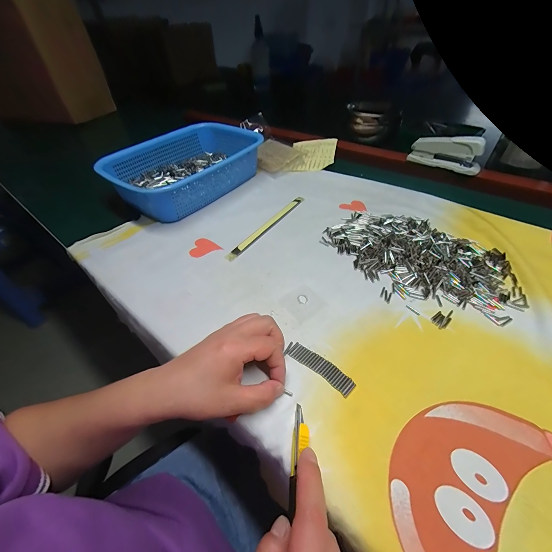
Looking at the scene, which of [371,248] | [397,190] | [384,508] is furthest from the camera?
[397,190]

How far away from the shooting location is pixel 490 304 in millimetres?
306

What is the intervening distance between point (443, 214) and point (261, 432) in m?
0.417

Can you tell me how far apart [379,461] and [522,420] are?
13.1 centimetres

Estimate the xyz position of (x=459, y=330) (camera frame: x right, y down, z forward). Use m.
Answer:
(0.201, 0.060, 0.288)

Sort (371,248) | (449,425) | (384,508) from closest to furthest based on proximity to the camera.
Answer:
1. (384,508)
2. (449,425)
3. (371,248)

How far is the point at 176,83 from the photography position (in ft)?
3.497

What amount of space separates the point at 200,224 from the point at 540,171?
615 millimetres

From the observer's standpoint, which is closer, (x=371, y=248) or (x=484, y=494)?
(x=484, y=494)

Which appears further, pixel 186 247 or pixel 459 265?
pixel 186 247

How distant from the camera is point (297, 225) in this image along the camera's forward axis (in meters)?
0.437

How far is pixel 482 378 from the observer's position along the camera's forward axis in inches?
9.92

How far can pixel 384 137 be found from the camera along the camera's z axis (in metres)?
0.605

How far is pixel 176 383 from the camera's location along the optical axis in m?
0.215

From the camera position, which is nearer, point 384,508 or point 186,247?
point 384,508

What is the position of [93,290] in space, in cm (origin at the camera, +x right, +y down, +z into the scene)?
(-113.9, 8.8, 164.7)

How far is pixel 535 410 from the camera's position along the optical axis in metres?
0.230

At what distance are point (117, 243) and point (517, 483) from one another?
0.540m

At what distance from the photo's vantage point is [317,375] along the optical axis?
0.262m

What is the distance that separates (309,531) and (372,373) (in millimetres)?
141

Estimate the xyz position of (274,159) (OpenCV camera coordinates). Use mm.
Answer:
(-3, -257, 580)

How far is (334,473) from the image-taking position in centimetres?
20.7

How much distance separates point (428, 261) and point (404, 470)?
0.243 metres
